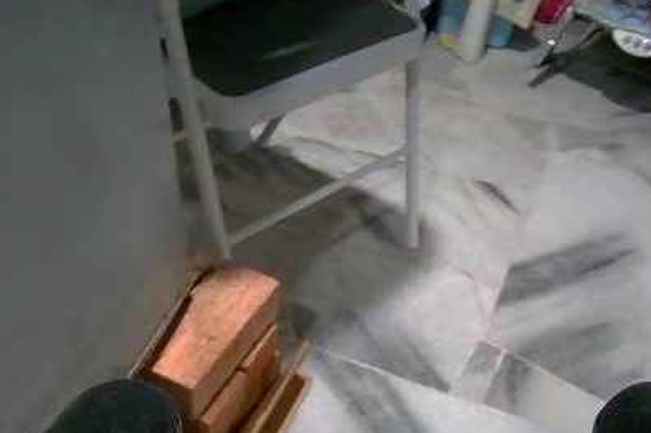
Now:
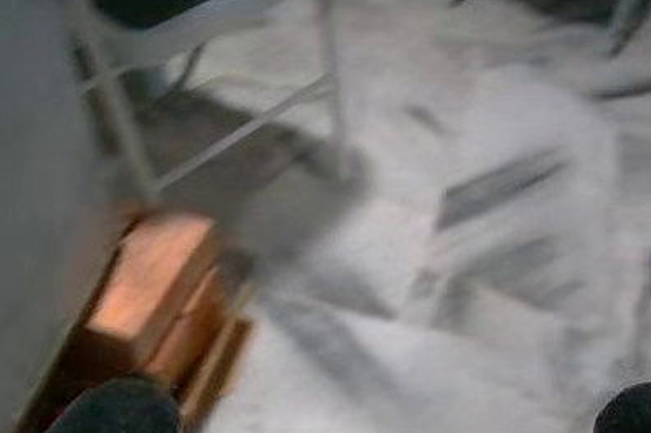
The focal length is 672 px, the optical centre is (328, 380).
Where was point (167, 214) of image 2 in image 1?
[236, 269]
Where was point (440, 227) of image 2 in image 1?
[502, 302]
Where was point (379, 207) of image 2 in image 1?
[442, 277]
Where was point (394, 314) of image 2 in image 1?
[448, 386]
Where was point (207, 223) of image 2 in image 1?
[273, 281]
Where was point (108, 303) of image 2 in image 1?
[173, 350]
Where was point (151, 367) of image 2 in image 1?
[206, 417]
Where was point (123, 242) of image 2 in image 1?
[192, 292]
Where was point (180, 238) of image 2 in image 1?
[248, 293]
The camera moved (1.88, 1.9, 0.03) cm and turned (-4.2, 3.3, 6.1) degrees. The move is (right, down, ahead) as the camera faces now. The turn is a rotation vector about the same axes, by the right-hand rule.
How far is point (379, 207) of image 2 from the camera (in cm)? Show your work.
Same point in image 1: (442, 277)
Lens distortion: small
Corrected for the turn = (442, 277) rotated by (4.2, -3.3, -6.1) degrees = (390, 217)
Parallax in x = 390 - 379 = 11 px
Pixels from centre = 390 - 328 = 62 px
Depth = (focal length * move right - pixels from centre * move ahead) / parallax = (672 * 1.88 - 62 * 0.03) / 11 = (1263.36 - 1.86) / 11 = 1261.5 / 11 = 114.7 cm
